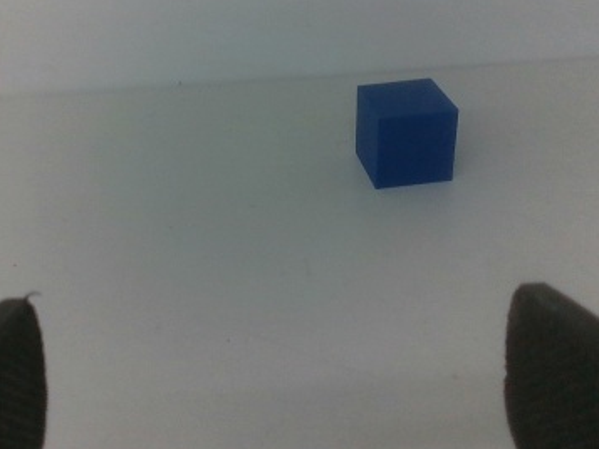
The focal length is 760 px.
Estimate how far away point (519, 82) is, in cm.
60.3
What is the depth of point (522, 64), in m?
0.64
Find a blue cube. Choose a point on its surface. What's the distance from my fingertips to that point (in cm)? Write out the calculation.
Where the fingertips would meet: pixel (274, 350), depth ≈ 11.9 cm
Blue cube: pixel (408, 116), depth ≈ 45.0 cm
Forward = object depth − fingertip depth = 45.0 − 11.9 = 33.1 cm
Right of the fingertips ≈ 9.0 cm
Down from the fingertips ≈ -5.3 cm
Straight-line distance = √(forward² + right² + down²) = √(33.1² + 9.0² + (-5.3)²) = 34.7 cm
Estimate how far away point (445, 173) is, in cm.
47.7
